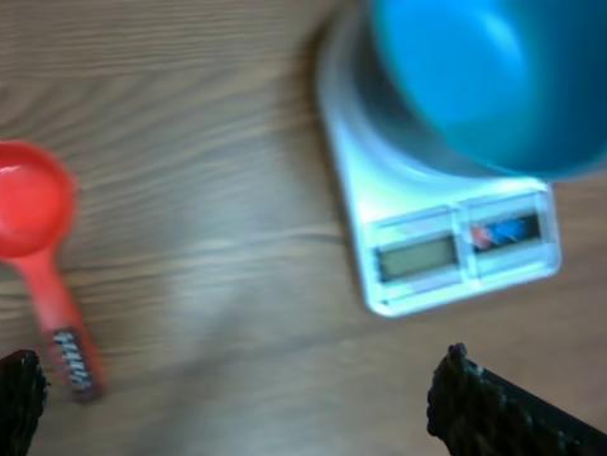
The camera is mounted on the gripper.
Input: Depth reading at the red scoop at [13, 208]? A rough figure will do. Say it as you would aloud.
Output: twenty-four centimetres
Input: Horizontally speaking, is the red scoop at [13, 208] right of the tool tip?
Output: no
